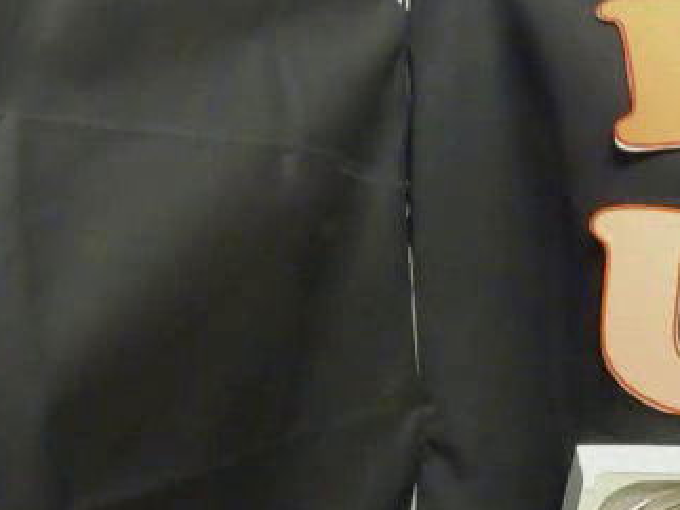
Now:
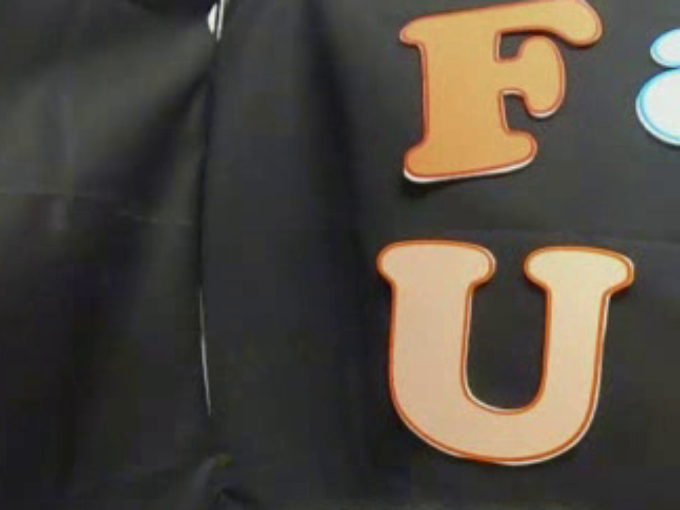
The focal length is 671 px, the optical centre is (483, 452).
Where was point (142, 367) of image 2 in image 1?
[360, 318]
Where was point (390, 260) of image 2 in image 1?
[604, 223]
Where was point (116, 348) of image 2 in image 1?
[338, 299]
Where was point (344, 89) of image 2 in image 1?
[542, 61]
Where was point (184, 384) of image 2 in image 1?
[396, 338]
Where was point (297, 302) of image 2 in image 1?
[512, 262]
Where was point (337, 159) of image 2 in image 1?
[541, 127]
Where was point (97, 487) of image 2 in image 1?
[317, 432]
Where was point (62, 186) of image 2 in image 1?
[285, 140]
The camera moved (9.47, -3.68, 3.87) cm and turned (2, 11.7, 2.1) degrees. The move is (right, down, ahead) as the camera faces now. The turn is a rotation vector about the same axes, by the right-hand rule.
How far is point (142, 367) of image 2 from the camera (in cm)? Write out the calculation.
Same point in image 1: (360, 318)
Lens distortion: too large to triangulate
Depth ≈ 76.2 cm
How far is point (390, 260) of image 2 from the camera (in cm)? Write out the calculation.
Same point in image 1: (604, 223)
Lens distortion: too large to triangulate
Depth ≈ 80.8 cm
